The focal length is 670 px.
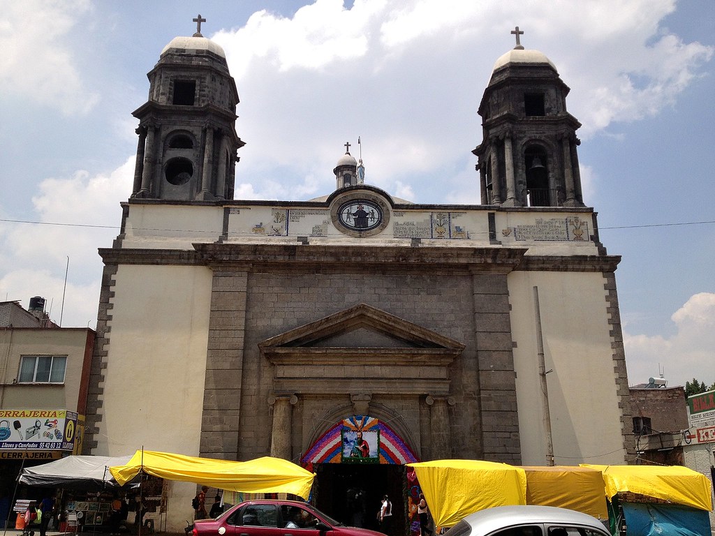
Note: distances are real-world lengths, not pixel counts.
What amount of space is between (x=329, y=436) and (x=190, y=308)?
581cm

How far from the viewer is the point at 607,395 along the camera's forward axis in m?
20.1

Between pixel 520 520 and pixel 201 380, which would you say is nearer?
pixel 520 520

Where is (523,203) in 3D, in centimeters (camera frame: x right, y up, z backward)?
(572, 223, -2314)

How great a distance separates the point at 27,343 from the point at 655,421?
28353 millimetres

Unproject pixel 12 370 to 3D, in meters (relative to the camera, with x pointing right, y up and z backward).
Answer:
(-10.08, -3.01, -19.58)

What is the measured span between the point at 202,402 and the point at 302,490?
6468 millimetres

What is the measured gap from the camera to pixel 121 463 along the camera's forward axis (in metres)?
15.4

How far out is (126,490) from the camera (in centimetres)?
1831

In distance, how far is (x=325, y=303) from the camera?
67.2 ft

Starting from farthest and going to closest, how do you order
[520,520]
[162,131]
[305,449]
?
[162,131], [305,449], [520,520]

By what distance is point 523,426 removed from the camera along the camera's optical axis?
19547 millimetres

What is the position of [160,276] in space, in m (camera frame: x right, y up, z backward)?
(-6.13, -0.27, -20.83)

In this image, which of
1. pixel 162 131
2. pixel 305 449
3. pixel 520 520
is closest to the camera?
pixel 520 520

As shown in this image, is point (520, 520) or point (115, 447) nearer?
point (520, 520)

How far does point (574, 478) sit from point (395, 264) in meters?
9.07

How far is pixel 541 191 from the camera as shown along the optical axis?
24.4 m

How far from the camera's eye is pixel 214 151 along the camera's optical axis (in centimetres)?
2367

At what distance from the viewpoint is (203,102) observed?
23.9 metres

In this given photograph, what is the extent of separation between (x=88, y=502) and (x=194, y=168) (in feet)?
36.7

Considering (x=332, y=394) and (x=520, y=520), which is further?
(x=332, y=394)

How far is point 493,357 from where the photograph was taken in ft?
65.6

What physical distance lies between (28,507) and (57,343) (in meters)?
4.83
